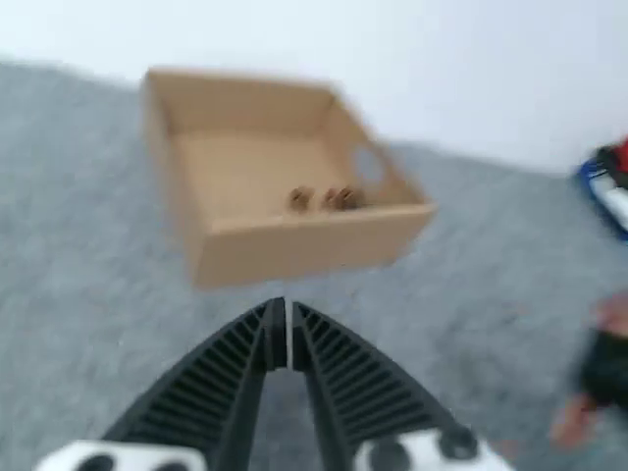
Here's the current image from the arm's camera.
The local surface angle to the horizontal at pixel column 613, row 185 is 72°.
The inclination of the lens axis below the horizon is 41°.
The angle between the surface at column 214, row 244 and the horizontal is 87°.
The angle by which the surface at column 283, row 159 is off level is 0°.
